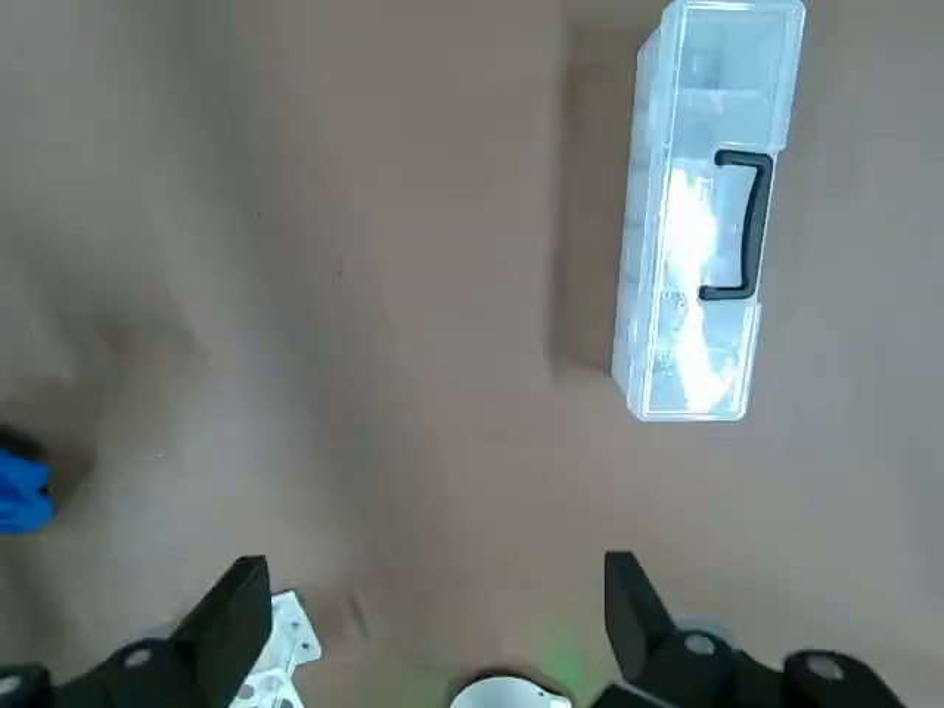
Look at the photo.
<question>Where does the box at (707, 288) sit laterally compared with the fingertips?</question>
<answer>right 21.4 cm</answer>
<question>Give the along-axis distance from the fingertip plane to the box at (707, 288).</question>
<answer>36.0 cm</answer>
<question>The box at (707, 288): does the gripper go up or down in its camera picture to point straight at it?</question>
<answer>up</answer>
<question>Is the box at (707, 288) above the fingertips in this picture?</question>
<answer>yes</answer>
